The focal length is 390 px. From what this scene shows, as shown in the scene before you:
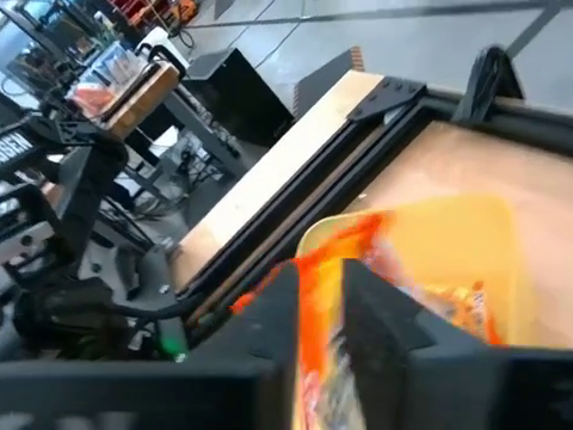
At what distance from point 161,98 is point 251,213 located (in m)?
1.181

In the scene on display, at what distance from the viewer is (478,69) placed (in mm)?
295

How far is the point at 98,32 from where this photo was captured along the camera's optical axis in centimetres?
308.3

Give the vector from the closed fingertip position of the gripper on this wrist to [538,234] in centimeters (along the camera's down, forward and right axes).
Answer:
(-0.7, 12.8, 14.5)

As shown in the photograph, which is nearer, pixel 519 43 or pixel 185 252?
pixel 185 252

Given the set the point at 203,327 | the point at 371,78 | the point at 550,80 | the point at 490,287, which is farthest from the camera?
the point at 550,80

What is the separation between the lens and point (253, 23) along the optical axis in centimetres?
372.7

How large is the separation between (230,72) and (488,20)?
4.031ft

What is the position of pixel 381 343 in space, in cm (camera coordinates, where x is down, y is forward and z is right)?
(2.3, 7.0, 1.7)

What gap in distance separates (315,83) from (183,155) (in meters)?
0.967

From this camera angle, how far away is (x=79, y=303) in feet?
0.978

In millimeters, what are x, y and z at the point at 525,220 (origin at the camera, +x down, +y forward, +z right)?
(3, 249, 153)

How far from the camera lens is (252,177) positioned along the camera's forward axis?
1.667 ft

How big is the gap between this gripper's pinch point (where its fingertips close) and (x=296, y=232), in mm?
243

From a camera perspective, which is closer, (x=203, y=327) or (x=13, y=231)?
(x=13, y=231)

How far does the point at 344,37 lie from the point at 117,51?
1.489 metres

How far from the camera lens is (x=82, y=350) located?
30.2 cm

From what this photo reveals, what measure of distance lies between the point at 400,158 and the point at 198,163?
211.2 cm

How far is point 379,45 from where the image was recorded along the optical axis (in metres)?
2.212

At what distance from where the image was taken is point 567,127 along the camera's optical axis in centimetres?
25.5

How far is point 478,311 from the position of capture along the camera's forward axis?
0.593 ft

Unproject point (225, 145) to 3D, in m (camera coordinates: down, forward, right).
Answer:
(-0.326, 1.804, -0.289)

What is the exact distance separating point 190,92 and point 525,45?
1646mm

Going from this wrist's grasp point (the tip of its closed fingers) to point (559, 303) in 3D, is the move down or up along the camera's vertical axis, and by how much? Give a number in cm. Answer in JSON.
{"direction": "down", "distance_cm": 2.9}

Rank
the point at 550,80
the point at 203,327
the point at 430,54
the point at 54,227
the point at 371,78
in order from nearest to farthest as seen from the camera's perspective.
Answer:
the point at 54,227 → the point at 203,327 → the point at 371,78 → the point at 550,80 → the point at 430,54

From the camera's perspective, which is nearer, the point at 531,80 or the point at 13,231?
the point at 13,231

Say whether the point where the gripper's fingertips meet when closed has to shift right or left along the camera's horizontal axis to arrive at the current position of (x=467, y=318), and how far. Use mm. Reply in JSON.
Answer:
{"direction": "right", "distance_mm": 75}
